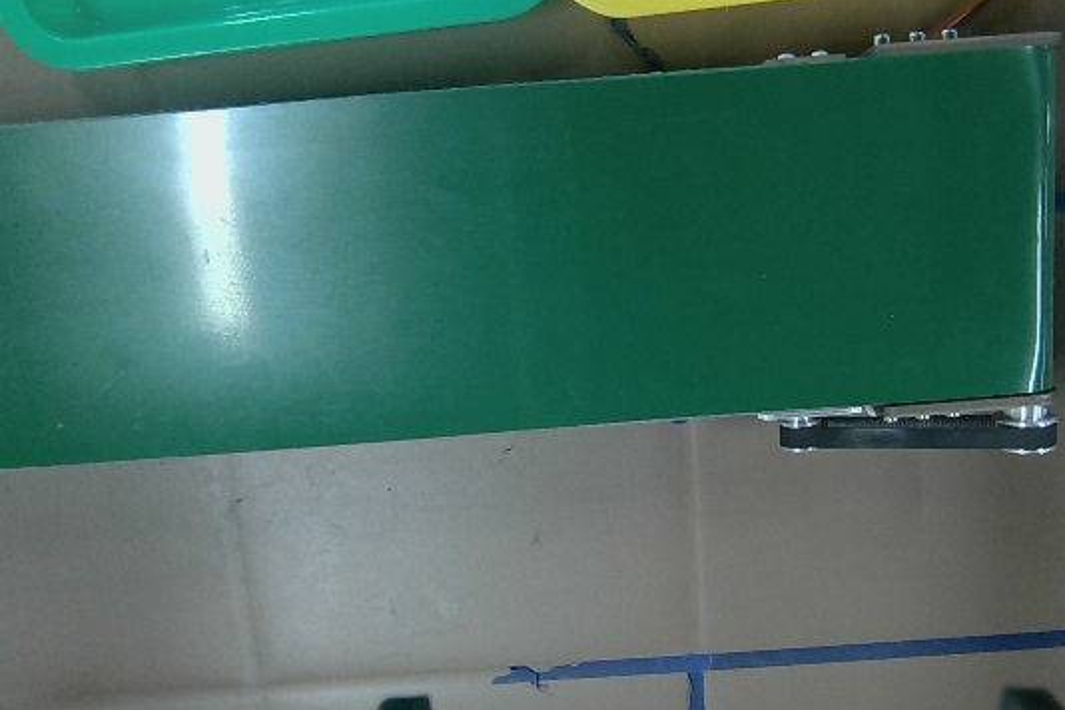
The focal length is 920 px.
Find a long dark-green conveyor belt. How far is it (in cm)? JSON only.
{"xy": [808, 244], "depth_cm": 39.6}
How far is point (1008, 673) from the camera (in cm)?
51.6
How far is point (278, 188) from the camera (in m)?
0.389
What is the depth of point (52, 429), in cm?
40.7
